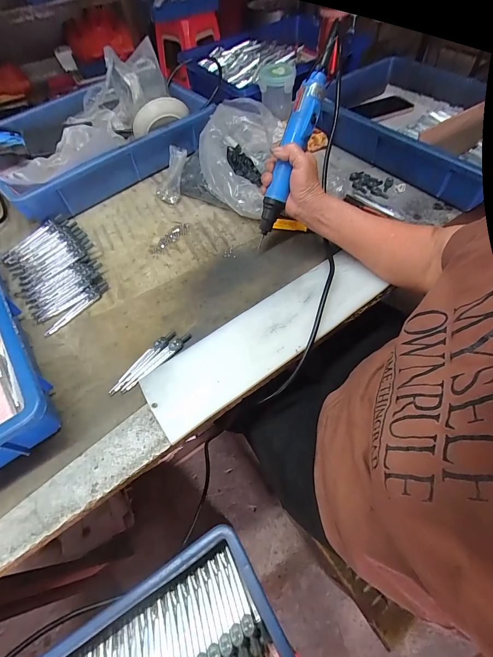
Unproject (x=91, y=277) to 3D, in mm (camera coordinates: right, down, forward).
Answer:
(-238, -78, 470)

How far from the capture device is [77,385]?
0.393m

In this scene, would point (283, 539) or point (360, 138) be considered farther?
point (283, 539)

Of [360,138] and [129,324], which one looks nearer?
[129,324]

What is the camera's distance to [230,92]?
600 mm

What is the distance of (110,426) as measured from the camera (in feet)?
1.189

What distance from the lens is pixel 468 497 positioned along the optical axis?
18.3 cm

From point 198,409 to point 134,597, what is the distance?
229 millimetres

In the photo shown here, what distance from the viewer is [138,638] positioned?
0.362 m

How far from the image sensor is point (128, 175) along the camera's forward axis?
1.910 feet

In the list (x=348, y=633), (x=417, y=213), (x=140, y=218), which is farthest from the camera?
(x=348, y=633)

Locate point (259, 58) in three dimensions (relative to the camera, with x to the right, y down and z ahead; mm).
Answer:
(28, -571, 648)

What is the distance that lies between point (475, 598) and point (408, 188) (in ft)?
1.854

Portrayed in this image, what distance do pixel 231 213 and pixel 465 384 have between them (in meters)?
0.447

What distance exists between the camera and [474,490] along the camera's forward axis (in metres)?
0.183

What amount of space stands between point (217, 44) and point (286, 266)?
2.015 feet

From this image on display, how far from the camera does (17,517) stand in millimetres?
315

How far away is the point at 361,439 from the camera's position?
0.320 meters

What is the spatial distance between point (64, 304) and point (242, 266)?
0.275m

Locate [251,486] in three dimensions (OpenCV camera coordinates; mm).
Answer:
(13, 454, 879)

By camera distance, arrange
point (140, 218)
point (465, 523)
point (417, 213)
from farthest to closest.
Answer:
1. point (140, 218)
2. point (417, 213)
3. point (465, 523)

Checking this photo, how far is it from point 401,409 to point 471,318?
0.301 ft
